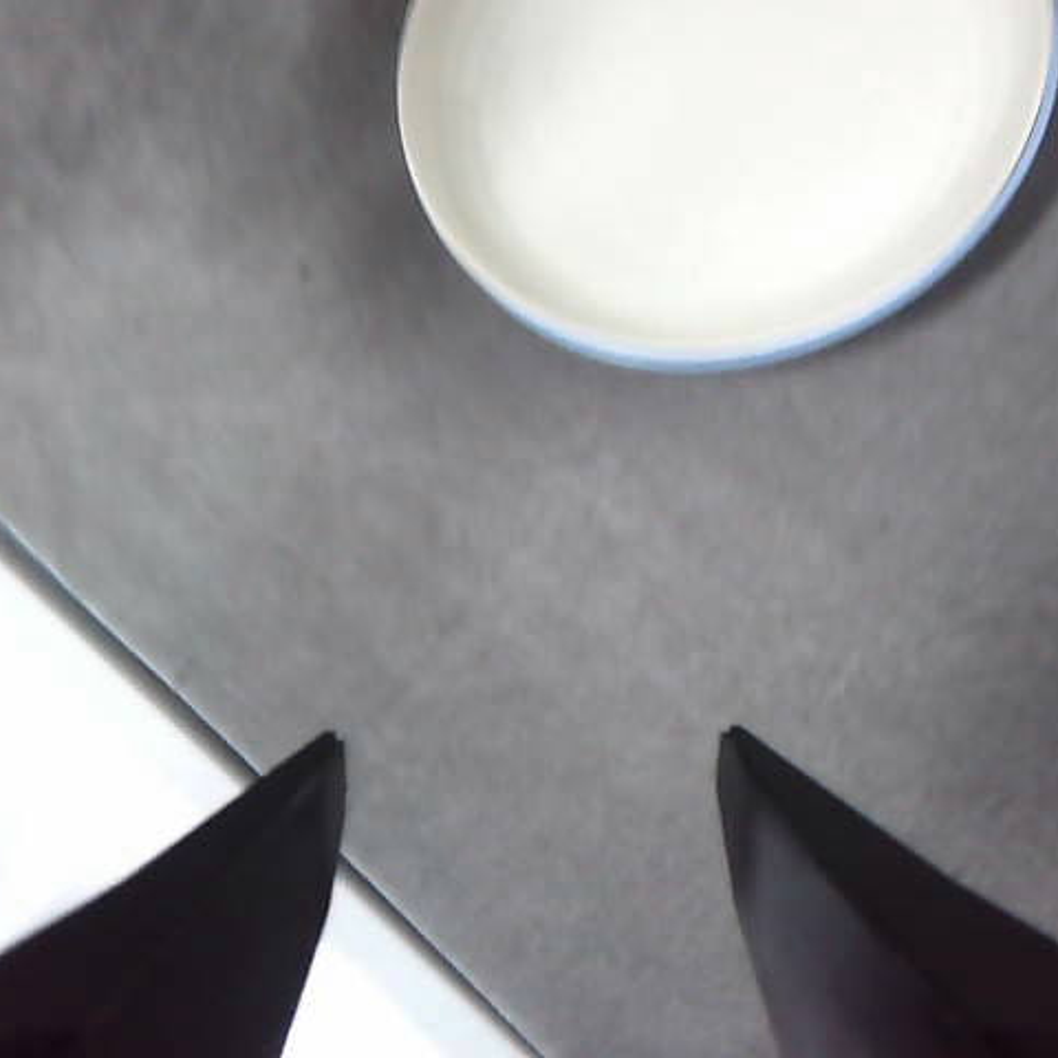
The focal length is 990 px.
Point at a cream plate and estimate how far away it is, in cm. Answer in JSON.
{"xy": [730, 155], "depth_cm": 32.9}
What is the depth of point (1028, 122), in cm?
28.5
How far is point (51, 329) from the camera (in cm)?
41.1
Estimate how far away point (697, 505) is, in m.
0.317
